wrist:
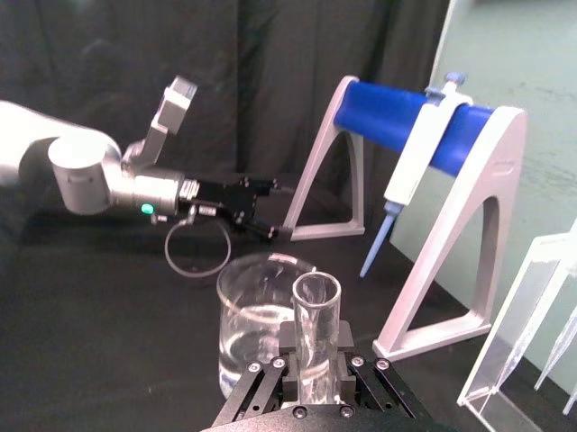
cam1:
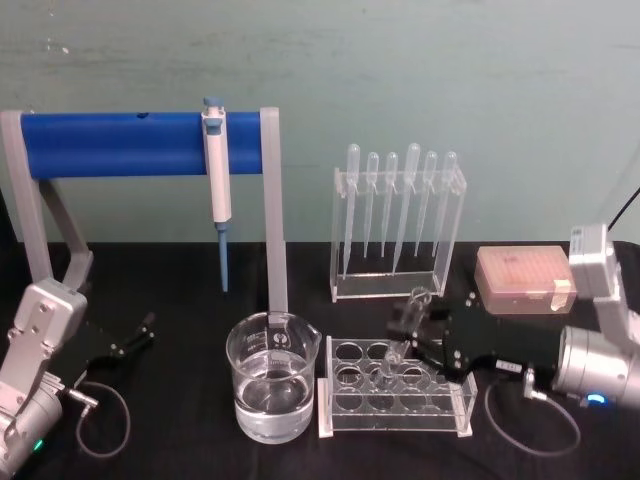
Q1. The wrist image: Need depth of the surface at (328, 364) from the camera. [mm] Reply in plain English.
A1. The scene depth at the surface at (328, 364) is 135 millimetres.

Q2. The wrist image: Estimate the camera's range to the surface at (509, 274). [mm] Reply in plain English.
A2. The surface at (509, 274) lies at roughly 779 millimetres from the camera.

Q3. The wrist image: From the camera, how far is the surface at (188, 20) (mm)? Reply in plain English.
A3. Seen from the camera, the surface at (188, 20) lies at a depth of 750 millimetres.

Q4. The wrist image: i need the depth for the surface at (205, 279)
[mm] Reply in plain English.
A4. The surface at (205, 279) appears at a camera distance of 496 millimetres.

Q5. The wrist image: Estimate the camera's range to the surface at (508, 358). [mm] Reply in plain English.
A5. The distance between the lens and the surface at (508, 358) is 320 millimetres.

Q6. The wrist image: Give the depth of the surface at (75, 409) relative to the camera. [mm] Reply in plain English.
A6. Measured from the camera, the surface at (75, 409) is 309 millimetres away.

